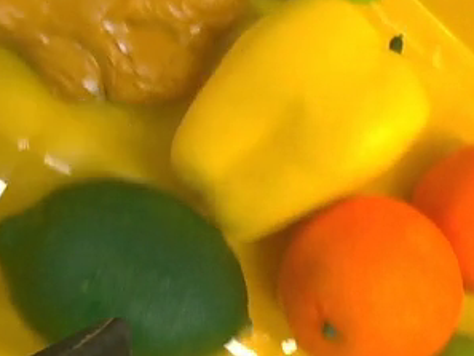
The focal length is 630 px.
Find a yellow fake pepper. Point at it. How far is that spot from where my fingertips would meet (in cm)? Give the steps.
Where the fingertips would meet: at (312, 335), depth ≈ 14.9 cm
Yellow fake pepper: at (310, 106), depth ≈ 22.5 cm
Forward = object depth − fingertip depth = 22.5 − 14.9 = 7.6 cm
Right of the fingertips ≈ -0.1 cm
Down from the fingertips ≈ -7.3 cm
Total distance = √(forward² + right² + down²) = √(7.6² + (-0.1)² + (-7.3)²) = 10.5 cm
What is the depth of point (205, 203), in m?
0.23
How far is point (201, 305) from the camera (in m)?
0.19
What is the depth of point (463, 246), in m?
0.28
